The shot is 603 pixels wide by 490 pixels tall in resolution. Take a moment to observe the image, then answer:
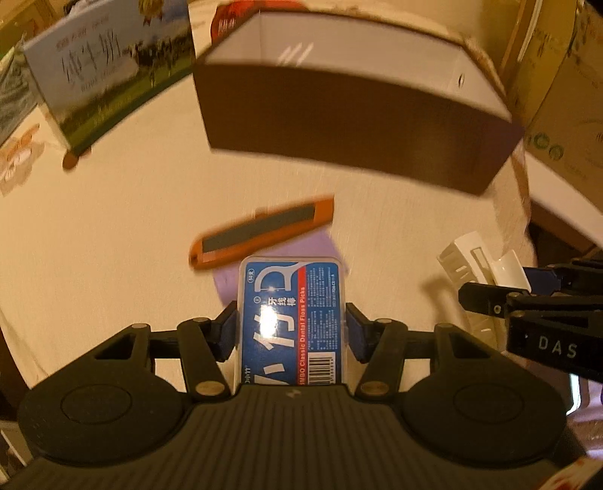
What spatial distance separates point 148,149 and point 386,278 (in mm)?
323

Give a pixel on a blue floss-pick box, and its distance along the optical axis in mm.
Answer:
(292, 320), 125 mm

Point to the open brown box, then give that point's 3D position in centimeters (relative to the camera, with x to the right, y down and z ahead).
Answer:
(358, 140), at (6.6, -10.0, 26.6)

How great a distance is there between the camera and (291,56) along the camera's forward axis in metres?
0.406

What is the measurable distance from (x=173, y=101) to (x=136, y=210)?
0.698ft

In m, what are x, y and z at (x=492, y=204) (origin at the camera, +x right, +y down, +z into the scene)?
(0.252, -0.044, 0.288)

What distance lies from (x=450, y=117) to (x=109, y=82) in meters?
0.436

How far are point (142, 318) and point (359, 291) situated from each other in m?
0.192

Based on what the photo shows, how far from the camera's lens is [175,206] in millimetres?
275

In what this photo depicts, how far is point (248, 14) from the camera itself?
0.312m

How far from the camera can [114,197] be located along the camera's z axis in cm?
28.1

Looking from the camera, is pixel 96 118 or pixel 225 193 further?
pixel 96 118

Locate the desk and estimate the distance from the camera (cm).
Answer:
[113,226], 26.1 cm

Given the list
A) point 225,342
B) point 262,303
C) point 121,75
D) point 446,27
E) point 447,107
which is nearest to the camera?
point 225,342

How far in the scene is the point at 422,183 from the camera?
0.975 ft

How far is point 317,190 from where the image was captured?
287mm

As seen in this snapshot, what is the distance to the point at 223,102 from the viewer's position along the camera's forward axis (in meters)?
0.250

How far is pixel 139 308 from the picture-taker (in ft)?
0.722

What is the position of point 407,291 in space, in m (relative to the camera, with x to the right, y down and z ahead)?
(0.102, 0.046, 0.234)

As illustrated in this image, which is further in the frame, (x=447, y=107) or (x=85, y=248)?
(x=85, y=248)

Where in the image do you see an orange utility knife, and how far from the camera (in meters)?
(260,232), 0.242 meters
